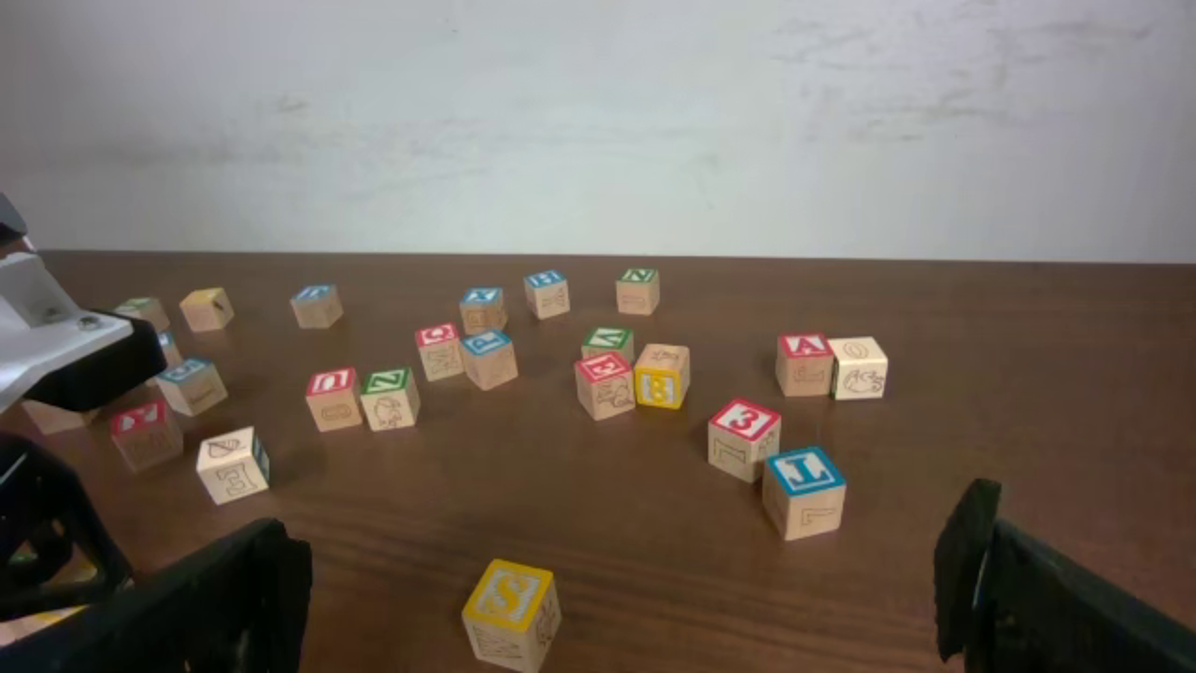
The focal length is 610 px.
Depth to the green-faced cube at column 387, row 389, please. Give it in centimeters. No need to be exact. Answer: That's 41 cm.
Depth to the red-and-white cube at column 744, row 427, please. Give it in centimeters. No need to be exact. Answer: That's 34 cm.
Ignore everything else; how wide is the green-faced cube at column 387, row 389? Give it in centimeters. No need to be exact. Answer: Probably around 4 cm.
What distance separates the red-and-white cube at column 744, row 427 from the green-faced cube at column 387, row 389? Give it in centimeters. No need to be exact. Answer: Close to 23 cm.
